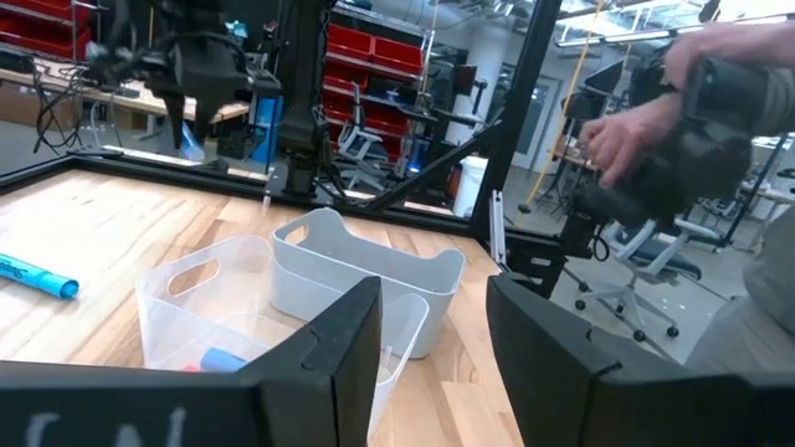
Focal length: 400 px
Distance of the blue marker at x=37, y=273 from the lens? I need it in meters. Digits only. 0.362
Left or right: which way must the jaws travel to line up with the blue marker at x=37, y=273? left
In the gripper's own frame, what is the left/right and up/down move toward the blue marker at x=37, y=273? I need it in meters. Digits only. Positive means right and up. (-0.341, -0.108)
